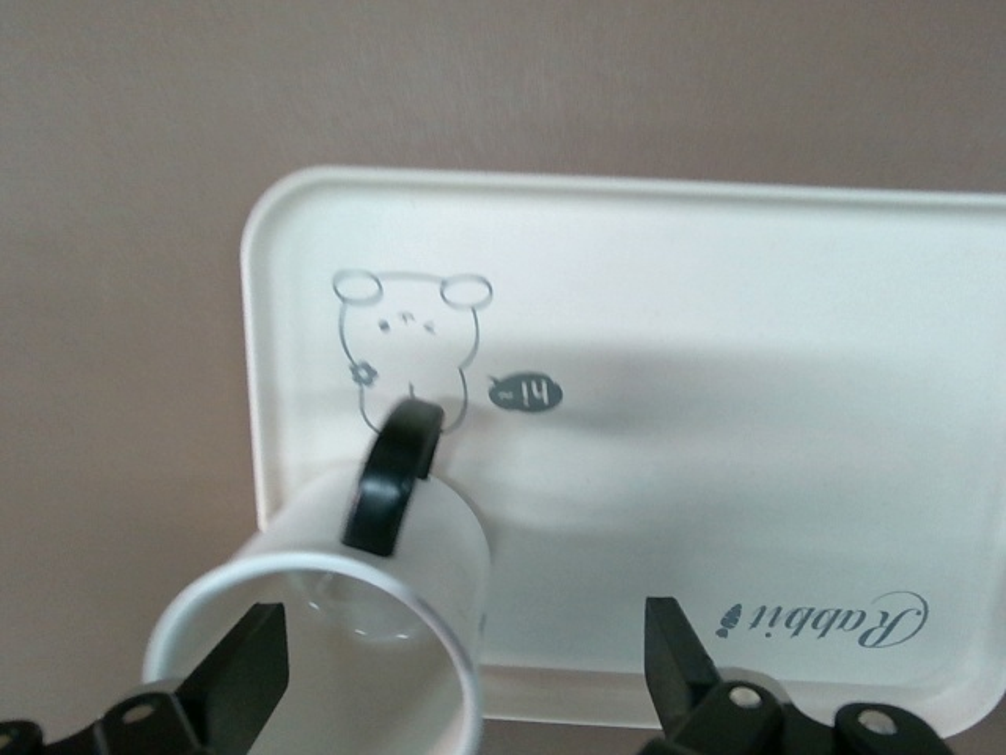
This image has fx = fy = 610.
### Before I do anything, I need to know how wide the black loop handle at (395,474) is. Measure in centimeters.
1.5 cm

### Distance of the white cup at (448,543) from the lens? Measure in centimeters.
20.2 cm

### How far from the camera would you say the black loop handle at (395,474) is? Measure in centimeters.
17.2 cm

